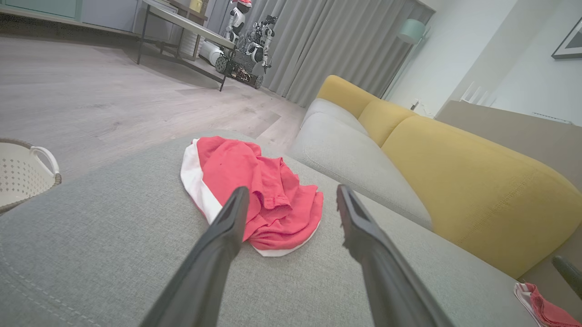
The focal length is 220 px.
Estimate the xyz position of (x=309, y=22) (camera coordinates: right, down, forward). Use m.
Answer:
(0.283, -2.326, 3.376)

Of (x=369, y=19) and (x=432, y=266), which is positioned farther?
(x=369, y=19)

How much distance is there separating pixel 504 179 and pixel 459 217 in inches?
7.01

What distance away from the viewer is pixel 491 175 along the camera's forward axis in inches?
28.00

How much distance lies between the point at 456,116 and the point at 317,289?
1.85m

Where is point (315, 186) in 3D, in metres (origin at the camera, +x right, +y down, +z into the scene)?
(0.043, 0.023, 0.385)

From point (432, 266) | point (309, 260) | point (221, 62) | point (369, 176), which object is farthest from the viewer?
point (221, 62)

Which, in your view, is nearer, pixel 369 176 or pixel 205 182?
pixel 205 182

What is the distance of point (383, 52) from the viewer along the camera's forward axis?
3.41 metres

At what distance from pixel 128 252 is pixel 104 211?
0.193 feet

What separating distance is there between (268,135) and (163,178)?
4.983ft

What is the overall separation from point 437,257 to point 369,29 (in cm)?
383.8

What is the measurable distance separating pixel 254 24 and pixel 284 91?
107.2 centimetres

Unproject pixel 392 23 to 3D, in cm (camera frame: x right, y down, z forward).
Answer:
(151.9, -225.0, 324.3)

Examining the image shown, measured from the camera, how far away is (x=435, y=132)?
114.6 centimetres

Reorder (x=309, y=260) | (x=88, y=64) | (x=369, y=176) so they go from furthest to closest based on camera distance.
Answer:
(x=88, y=64) > (x=369, y=176) > (x=309, y=260)

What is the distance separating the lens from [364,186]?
2.433ft

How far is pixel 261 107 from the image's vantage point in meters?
2.44

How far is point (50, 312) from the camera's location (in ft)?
0.51

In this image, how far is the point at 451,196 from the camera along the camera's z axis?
0.82m

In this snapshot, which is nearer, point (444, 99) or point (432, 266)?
point (432, 266)

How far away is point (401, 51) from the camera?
11.046ft

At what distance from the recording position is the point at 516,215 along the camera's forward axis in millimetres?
642
